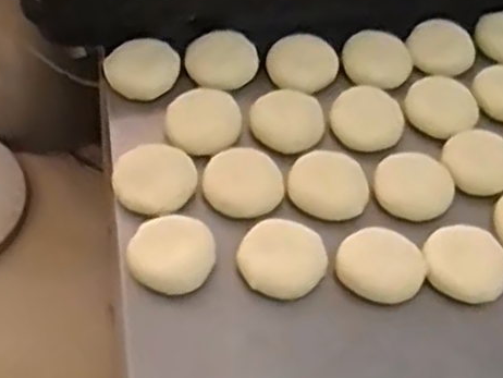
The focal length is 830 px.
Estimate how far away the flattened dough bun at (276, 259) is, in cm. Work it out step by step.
Edge pixels: (235, 259), (328, 259)
Real span: about 7.3 cm
Span in the image = 328 - 235 = 93 px
Distance = focal length * real span / span in the image = 830 * 7.3 / 93 = 65.2 cm
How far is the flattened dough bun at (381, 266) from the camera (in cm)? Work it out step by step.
Edge pixels: (334, 267), (426, 267)
Real span: about 7.4 cm
Span in the image = 426 - 334 = 92 px
Distance = focal length * real span / span in the image = 830 * 7.4 / 92 = 66.8 cm
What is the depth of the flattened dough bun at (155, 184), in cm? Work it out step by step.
Edge pixels: (111, 179), (198, 179)
Real span: about 7.3 cm
Span in the image = 198 - 111 = 87 px
Distance = focal length * real span / span in the image = 830 * 7.3 / 87 = 69.6 cm
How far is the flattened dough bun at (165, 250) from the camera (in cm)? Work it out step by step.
Edge pixels: (125, 256), (216, 256)
Real span: about 7.2 cm
Span in the image = 216 - 125 = 91 px
Distance = focal length * real span / span in the image = 830 * 7.2 / 91 = 65.7 cm
